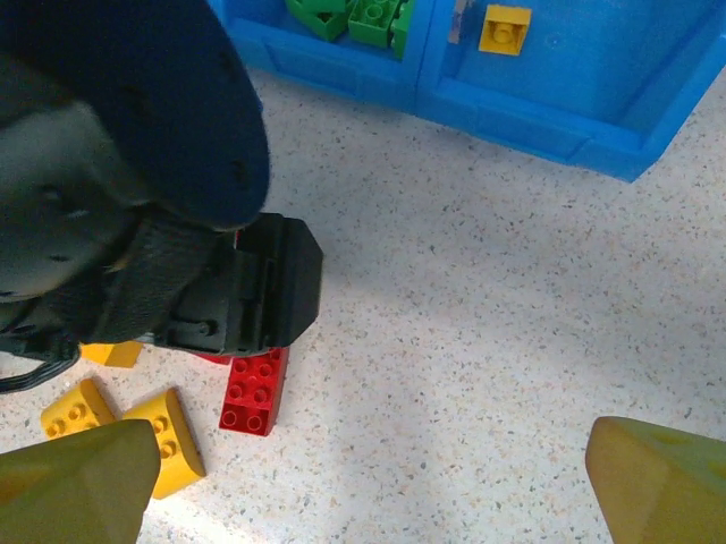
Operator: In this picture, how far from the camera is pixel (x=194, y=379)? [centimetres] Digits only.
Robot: 30.4
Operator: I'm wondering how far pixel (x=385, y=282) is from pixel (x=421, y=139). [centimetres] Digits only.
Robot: 11.4
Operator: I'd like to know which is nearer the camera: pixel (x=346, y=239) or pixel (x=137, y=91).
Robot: pixel (x=137, y=91)
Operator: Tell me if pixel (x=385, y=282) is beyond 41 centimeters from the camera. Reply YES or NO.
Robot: NO
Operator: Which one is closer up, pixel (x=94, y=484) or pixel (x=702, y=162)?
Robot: pixel (x=94, y=484)
